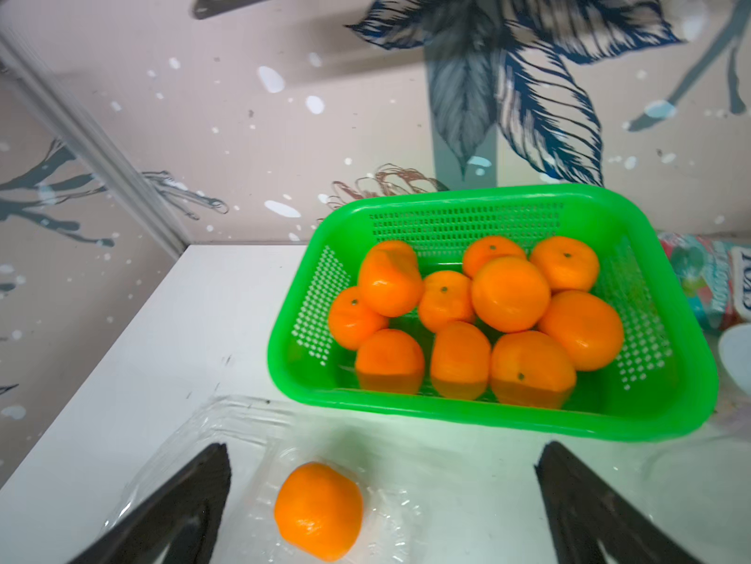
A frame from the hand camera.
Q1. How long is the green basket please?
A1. 38 centimetres

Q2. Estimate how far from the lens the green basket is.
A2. 27 centimetres

